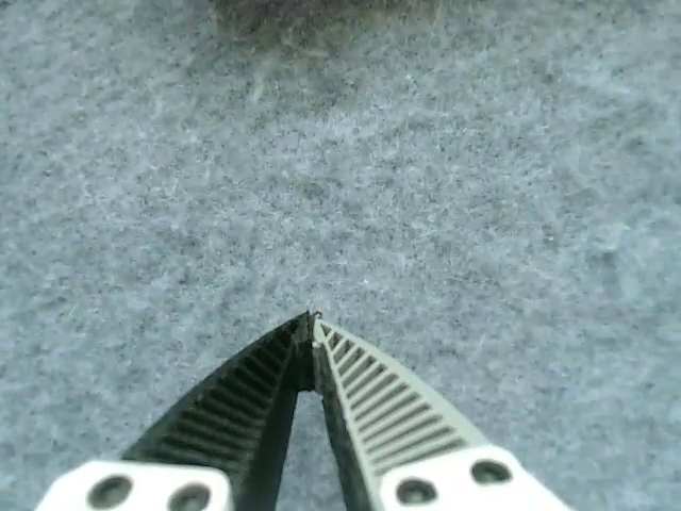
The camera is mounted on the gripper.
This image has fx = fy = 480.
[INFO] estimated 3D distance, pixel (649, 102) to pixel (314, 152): 4 inches
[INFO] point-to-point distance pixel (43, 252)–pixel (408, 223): 4 inches
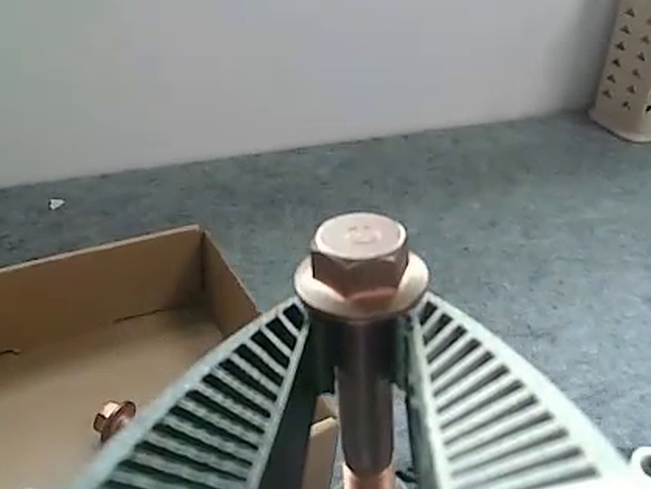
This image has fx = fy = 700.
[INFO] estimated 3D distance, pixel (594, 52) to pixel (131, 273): 19 inches
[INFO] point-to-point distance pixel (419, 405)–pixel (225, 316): 12 inches
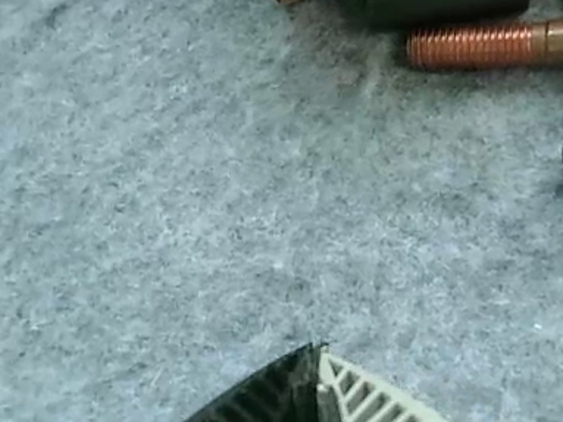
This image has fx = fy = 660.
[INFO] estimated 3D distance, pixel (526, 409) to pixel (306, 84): 3 inches
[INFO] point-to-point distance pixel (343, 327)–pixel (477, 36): 3 inches
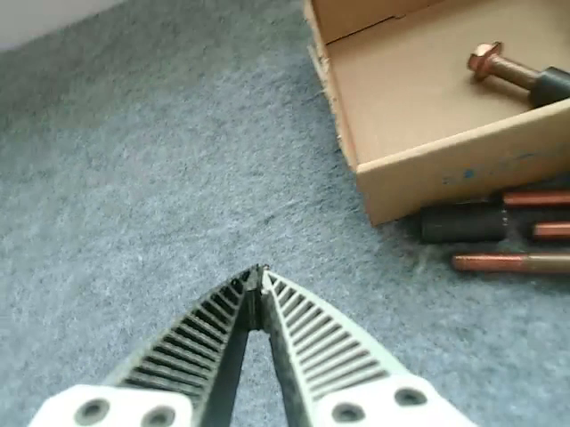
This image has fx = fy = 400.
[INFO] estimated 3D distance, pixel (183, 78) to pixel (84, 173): 4 inches
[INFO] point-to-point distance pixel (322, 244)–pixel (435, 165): 3 inches
